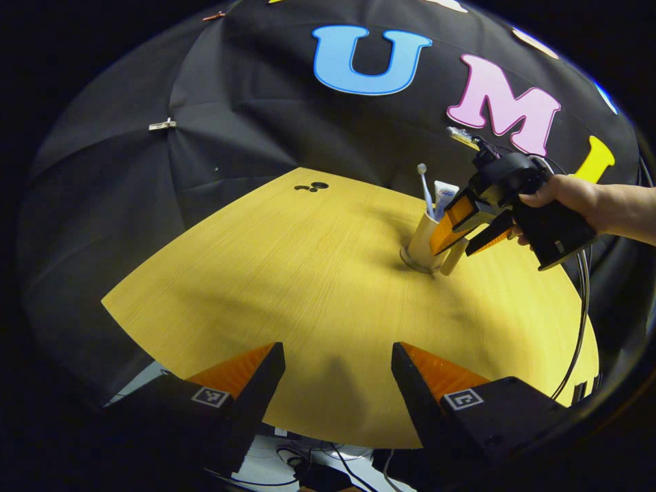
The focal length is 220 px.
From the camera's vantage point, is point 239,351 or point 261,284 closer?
point 239,351

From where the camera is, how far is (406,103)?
445mm

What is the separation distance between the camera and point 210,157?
0.592 meters

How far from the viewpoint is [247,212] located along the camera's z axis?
45.0 cm

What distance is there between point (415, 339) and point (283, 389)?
0.182 m

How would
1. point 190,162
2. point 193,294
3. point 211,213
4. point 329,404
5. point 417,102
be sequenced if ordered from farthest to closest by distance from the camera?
point 211,213 → point 190,162 → point 417,102 → point 193,294 → point 329,404

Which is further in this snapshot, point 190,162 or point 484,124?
point 190,162

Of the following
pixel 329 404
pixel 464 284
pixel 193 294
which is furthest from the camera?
pixel 464 284

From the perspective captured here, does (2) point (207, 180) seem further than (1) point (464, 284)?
Yes

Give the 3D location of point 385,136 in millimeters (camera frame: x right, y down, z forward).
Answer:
(163, -365, 549)

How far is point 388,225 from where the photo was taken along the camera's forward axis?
0.498 metres

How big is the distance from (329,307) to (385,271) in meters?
0.131

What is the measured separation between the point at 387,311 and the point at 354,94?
614mm

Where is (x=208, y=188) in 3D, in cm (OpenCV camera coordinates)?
(-40.6, -22.1, 63.5)

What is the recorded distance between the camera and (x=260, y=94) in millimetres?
510

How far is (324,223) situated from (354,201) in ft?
0.547

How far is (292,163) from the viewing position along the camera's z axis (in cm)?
71.2

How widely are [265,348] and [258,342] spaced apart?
10.7 centimetres

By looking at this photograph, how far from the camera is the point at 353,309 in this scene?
285 millimetres

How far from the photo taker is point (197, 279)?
10.97 inches

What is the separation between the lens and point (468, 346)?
0.238 metres

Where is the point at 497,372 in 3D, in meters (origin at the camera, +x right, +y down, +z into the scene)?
(0.244, 0.210, 0.192)

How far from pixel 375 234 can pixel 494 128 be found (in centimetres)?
49.9
